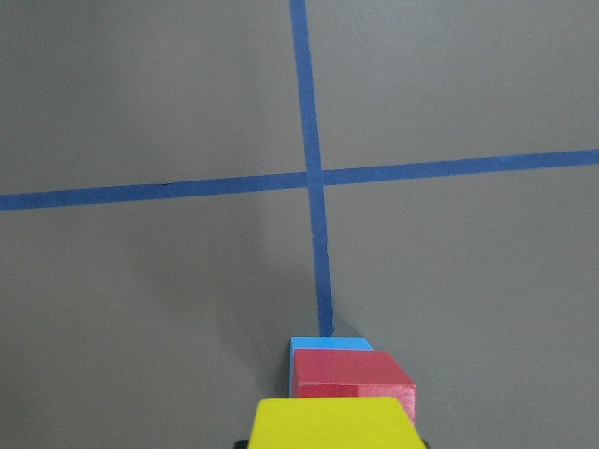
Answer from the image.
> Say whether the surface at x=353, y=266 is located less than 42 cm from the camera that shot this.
yes
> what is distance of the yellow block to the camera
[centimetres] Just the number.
14.2
